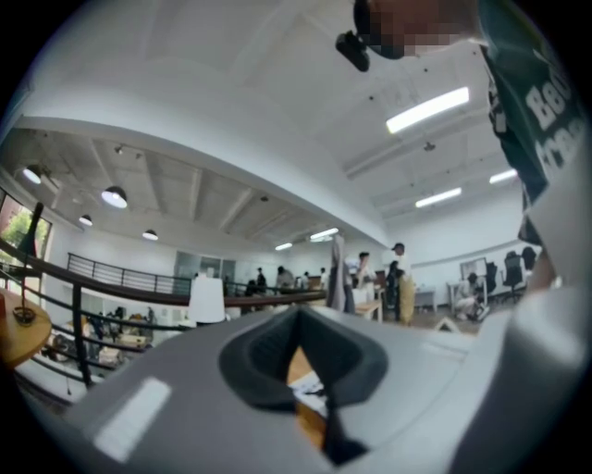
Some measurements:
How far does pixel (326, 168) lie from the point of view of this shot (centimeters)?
236.3 centimeters.
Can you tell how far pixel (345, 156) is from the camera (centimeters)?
273.5 centimeters.
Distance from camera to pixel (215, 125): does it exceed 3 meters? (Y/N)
N.
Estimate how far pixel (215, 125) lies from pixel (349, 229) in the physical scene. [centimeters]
265.8 centimeters.
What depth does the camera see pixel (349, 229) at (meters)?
2.686 meters.
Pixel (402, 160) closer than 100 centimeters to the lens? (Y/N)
N.
